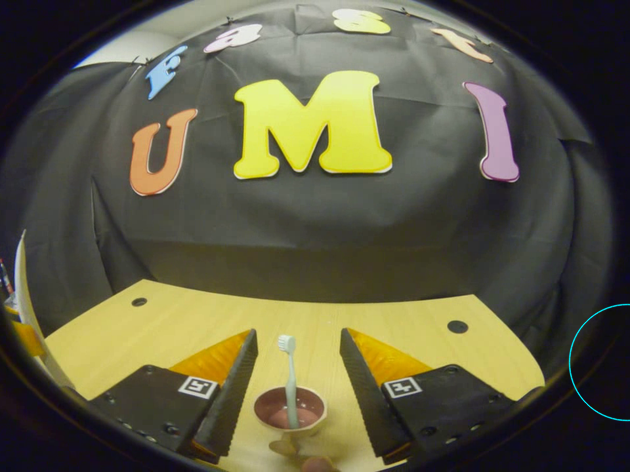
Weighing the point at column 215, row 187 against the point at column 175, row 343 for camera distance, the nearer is the point at column 175, row 343.
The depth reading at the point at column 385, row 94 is 34.2 cm.
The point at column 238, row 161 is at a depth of 42.9 cm.
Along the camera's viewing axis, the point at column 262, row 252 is 47.3 cm out.
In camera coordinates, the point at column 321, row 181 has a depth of 41.3 cm.
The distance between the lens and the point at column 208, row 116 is 42.1 cm.
